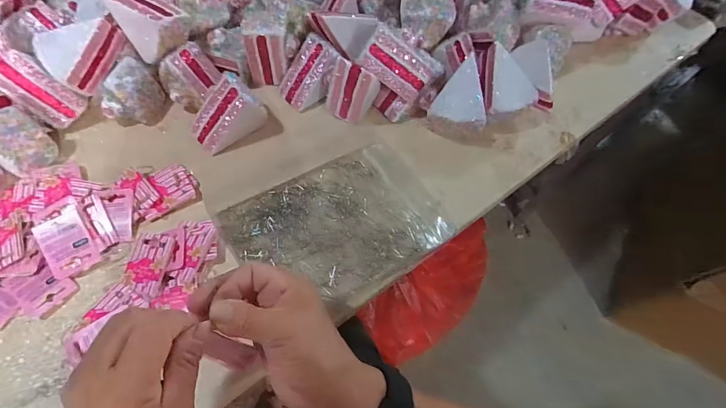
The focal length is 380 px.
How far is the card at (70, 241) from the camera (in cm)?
39.7
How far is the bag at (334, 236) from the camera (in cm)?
43.0
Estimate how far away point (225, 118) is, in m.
0.443
